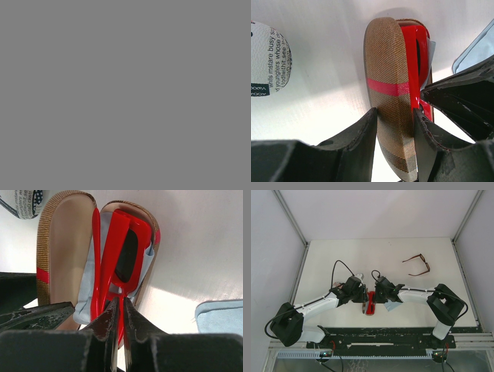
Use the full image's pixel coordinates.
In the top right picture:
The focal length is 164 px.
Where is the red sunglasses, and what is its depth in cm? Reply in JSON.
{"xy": [415, 53], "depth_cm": 15.8}
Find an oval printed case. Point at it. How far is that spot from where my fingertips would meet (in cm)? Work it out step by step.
Where the fingertips would meet: pixel (394, 111), depth ~ 14.9 cm
Oval printed case: pixel (261, 57), depth ~ 12.0 cm
Ahead = object depth - fingertip depth = 12.0 - 14.9 = -2.9 cm
Right of the fingertips ~ -9.8 cm
Down from the fingertips ~ -4.3 cm
Straight-line distance = sqrt(ahead**2 + right**2 + down**2) = sqrt((-2.9)**2 + (-9.8)**2 + (-4.3)**2) = 11.1 cm
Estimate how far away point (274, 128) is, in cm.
16.8
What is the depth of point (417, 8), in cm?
18.5
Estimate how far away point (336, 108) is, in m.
0.18
